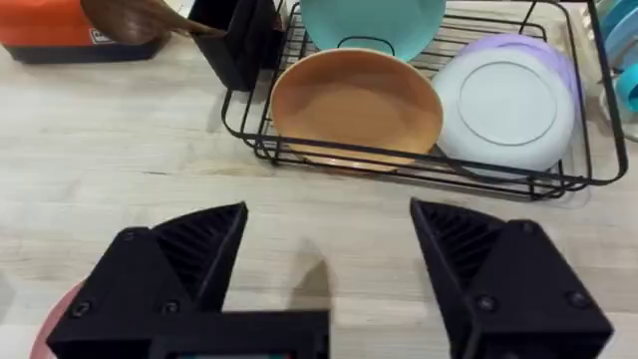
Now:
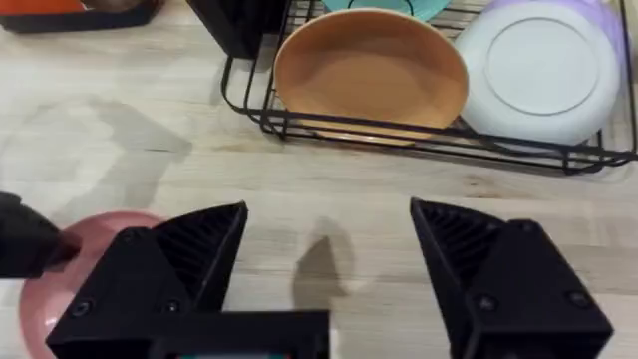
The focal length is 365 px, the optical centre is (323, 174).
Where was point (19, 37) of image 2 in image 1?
[27, 67]
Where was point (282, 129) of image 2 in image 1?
[275, 154]
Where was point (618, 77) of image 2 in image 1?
[573, 113]
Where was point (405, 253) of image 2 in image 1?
[388, 271]
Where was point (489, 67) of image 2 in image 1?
[462, 102]
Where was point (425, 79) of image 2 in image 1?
[404, 111]
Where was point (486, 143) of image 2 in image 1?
[460, 170]
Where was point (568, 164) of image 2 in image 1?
[534, 189]
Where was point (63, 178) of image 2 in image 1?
[61, 198]
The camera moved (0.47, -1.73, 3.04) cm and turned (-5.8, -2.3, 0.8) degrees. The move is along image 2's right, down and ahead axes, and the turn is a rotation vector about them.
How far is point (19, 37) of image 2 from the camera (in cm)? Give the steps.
In image 1: (27, 67)
Lens distortion: small
Without the rotation = (27, 67) rotated by (5.8, 2.3, -0.8) degrees = (39, 34)
Parallax in x = 39 − 19 = 20 px
Pixels from centre = 39 − 323 = -284 px
Depth = (focal length × move right − pixels from centre × move ahead) / parallax = (365 × 0.47 − (-284) × 3.04) / 20 = (171.55 − (-863.36)) / 20 = 1034.91 / 20 = 51.7 cm
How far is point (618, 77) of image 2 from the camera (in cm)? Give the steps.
In image 1: (573, 113)
Lens distortion: small
Without the rotation = (573, 113) rotated by (5.8, 2.3, -0.8) degrees = (600, 68)
Parallax in x = 600 − 618 = -18 px
Pixels from centre = 600 − 323 = 277 px
Depth = (focal length × move right − pixels from centre × move ahead) / parallax = (365 × 0.47 − 277 × 3.04) / (-18) = (171.55 − 842.08) / (-18) = -670.53 / (-18) = 37.3 cm
